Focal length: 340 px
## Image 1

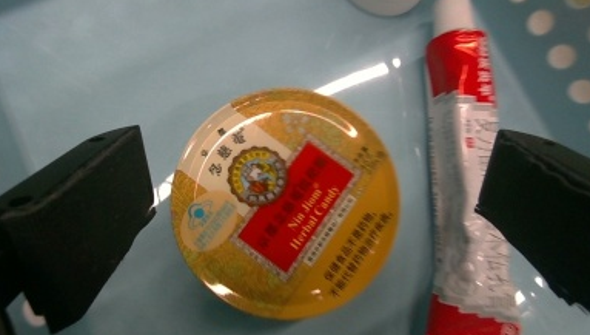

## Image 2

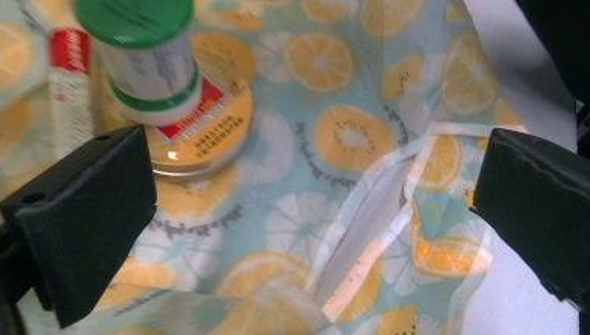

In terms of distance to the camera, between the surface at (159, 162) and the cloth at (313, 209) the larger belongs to the cloth at (313, 209).
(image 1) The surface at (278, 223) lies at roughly 100 millimeters from the camera.
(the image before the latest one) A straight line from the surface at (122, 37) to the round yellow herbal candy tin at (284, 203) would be 94 millimeters long.
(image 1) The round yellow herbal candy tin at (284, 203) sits 101 millimeters from the camera.
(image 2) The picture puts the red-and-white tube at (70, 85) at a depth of 154 millimeters.
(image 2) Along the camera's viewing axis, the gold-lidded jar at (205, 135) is 160 millimeters out.
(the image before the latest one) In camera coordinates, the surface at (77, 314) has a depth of 63 millimeters.
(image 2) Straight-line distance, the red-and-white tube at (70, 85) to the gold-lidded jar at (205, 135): 66 millimeters.
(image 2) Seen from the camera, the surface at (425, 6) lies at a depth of 185 millimeters.
